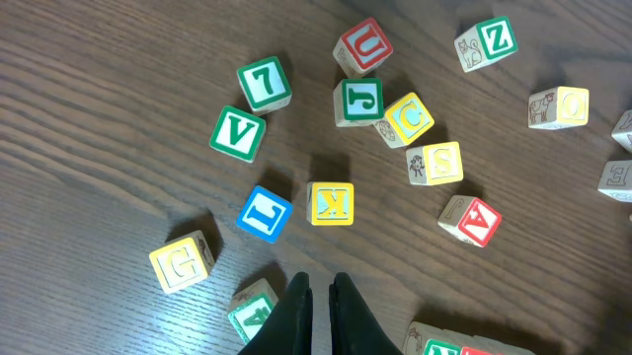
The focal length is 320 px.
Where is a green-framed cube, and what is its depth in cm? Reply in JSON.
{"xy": [240, 128], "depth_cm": 21.7}
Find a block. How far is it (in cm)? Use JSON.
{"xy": [183, 261], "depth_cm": 21.1}
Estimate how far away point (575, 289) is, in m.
0.294
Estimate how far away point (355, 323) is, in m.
0.064
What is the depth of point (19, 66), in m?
0.223
